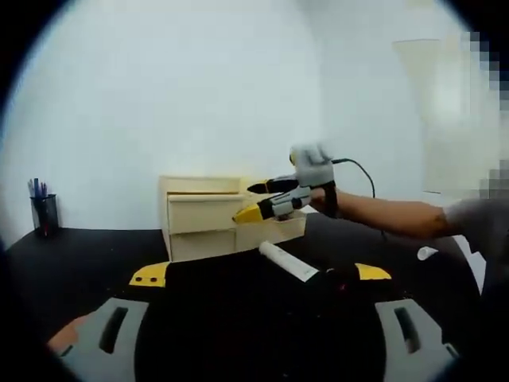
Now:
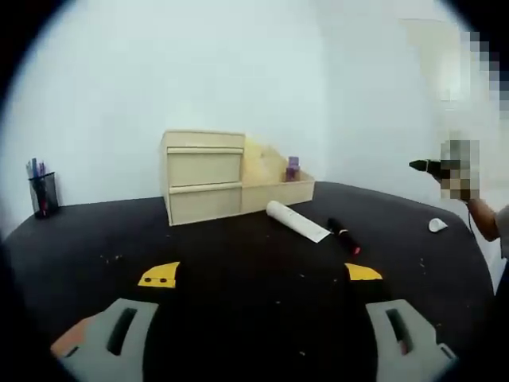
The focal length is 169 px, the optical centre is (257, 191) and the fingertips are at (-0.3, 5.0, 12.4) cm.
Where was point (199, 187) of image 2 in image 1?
[197, 230]
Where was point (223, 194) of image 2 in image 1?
[218, 235]
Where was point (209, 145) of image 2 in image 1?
[206, 191]
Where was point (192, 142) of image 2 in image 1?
[189, 188]
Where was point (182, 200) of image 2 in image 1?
[181, 240]
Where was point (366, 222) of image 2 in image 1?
[353, 257]
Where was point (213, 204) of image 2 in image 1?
[209, 244]
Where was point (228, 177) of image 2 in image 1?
[224, 220]
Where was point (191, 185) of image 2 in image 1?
[190, 229]
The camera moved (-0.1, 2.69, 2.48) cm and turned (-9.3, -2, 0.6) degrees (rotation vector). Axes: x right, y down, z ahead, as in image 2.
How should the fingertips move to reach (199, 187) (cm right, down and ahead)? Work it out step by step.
Same point in image 1: (197, 230)
Lens distortion: too large to triangulate
Depth by eye: about 25.3 cm
Right of the camera: about -9.0 cm
Down from the camera: about -0.5 cm
Offset = (right, down, depth) - fingertips = (-9.0, -0.5, 25.3) - (-0.3, 5.0, 12.4) = (-8.7, -5.5, 12.9) cm
Would the fingertips close on that exact spot? no
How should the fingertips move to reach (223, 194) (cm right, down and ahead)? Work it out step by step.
Same point in image 1: (218, 235)
Lens distortion: too large to triangulate
Depth by eye: about 28.2 cm
Right of the camera: about -5.8 cm
Down from the camera: about 0.6 cm
Offset = (right, down, depth) - fingertips = (-5.8, 0.6, 28.2) - (-0.3, 5.0, 12.4) = (-5.5, -4.4, 15.8) cm
Would the fingertips close on that exact spot? no
